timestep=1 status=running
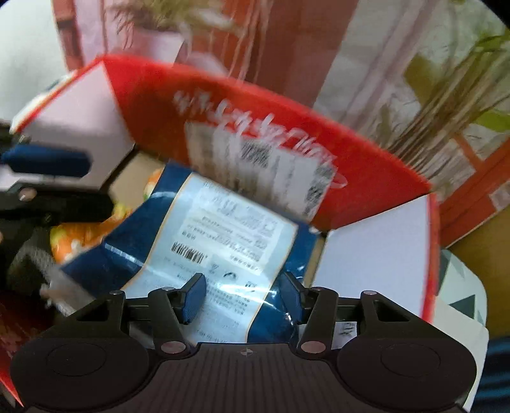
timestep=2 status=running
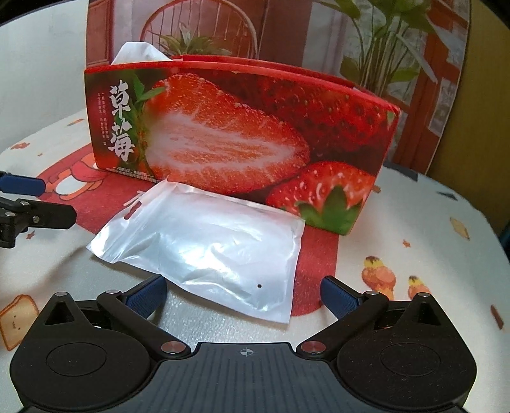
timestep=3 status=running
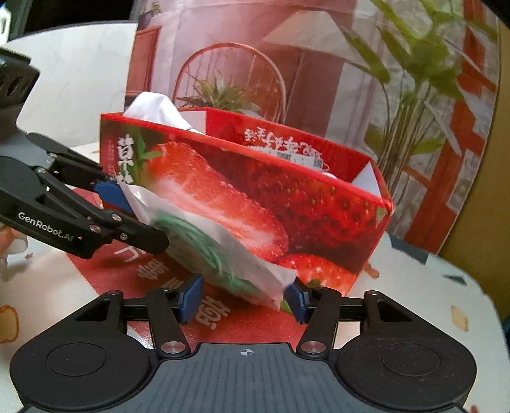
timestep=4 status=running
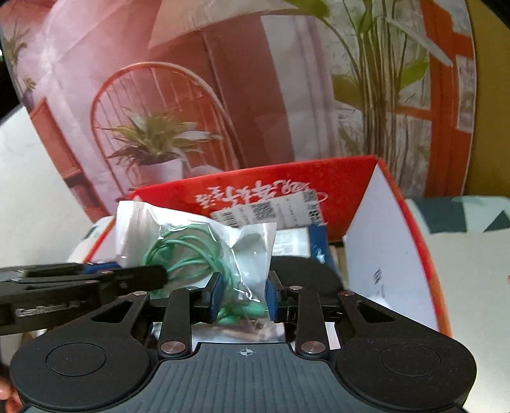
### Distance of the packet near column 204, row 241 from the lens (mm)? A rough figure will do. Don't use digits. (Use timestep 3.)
One hundred forty-three millimetres

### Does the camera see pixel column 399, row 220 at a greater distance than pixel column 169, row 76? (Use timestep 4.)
No

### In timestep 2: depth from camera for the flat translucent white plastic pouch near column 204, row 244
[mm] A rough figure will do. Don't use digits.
One hundred seventy-nine millimetres

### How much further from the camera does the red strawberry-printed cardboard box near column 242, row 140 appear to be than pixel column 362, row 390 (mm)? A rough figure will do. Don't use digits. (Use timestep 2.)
One hundred fifty-three millimetres

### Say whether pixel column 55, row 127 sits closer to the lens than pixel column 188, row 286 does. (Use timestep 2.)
No

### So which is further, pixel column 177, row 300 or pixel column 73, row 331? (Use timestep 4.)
Pixel column 177, row 300

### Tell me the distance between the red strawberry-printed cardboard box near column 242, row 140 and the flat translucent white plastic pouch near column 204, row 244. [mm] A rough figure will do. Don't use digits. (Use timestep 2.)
Ninety-two millimetres

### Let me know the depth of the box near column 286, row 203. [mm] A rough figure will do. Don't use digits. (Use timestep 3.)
One hundred seventy millimetres

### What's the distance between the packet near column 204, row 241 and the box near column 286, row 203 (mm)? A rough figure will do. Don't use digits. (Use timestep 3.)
Sixty-six millimetres

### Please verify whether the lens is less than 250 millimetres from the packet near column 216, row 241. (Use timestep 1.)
Yes

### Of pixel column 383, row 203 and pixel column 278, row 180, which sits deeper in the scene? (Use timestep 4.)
Pixel column 278, row 180

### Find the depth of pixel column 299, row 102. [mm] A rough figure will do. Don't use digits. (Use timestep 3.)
Five hundred sixty millimetres

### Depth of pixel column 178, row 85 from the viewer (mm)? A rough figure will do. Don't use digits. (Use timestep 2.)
One hundred sixty-nine millimetres

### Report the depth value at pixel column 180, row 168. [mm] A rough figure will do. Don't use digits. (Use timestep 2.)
Two hundred twenty-five millimetres

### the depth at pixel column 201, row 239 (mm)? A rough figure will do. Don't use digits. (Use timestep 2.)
One hundred eighty-two millimetres

